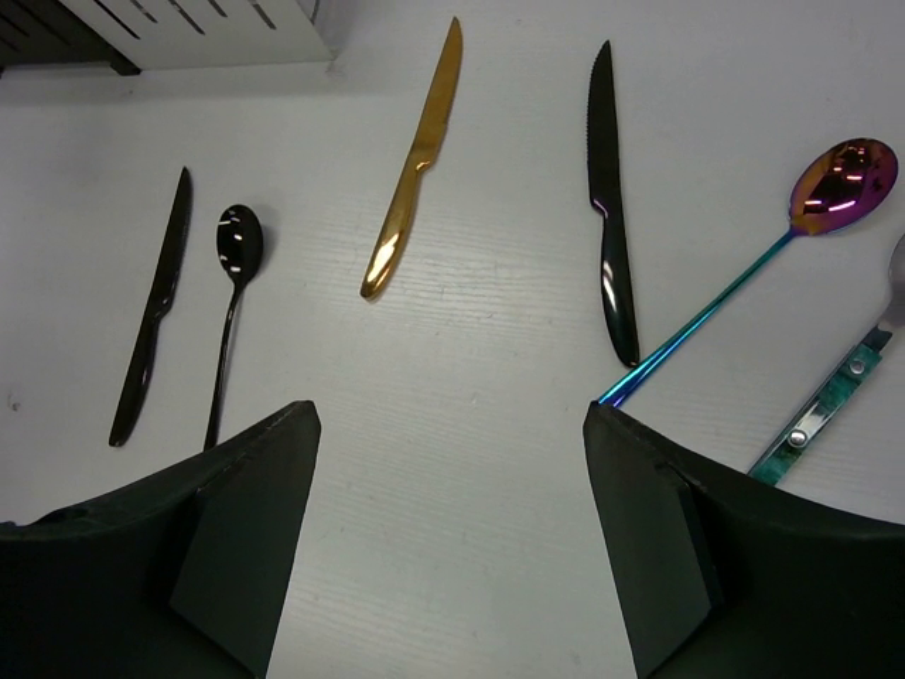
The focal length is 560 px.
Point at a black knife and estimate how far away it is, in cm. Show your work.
Location: (161, 296)
Edge pixels: (119, 446), (192, 182)
Size in pixels = √((192 − 119)² + (446 − 182)²) = 274 px
True size ≈ 20.3 cm
Depth = focal length × true size / size in pixels = 560 × 20.3 / 274 = 41.5 cm
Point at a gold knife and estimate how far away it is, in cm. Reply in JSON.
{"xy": [434, 116], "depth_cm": 38.2}
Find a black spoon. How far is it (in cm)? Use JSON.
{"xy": [241, 236], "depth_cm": 38.1}
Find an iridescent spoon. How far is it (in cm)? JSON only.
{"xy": [850, 180], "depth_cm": 28.3}
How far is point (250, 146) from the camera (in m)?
0.42
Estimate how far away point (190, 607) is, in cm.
7.9
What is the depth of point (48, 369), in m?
0.42
